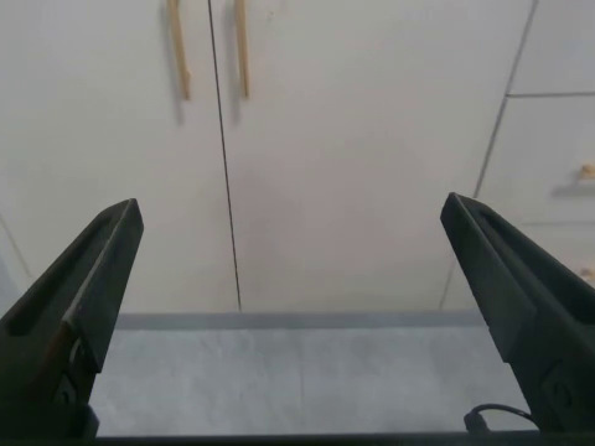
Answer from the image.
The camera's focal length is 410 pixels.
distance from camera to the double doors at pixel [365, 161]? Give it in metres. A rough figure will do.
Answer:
0.66 metres.
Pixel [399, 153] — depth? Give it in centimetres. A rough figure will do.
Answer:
66 centimetres.
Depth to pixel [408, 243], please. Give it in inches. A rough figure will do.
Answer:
30 inches.
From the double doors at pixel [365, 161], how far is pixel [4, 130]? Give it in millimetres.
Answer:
566 millimetres.
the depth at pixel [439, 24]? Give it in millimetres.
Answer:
550 millimetres.
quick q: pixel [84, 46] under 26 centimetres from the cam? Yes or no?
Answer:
No.
